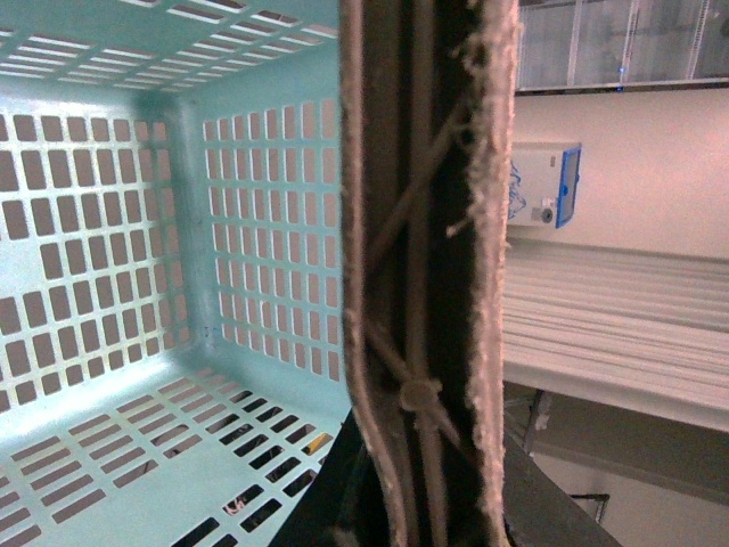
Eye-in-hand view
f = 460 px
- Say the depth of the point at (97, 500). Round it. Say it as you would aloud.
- twenty-five centimetres
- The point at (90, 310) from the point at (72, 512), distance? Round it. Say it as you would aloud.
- twelve centimetres
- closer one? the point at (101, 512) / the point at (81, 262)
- the point at (101, 512)
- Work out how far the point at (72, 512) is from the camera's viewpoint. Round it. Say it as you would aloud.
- twenty-four centimetres
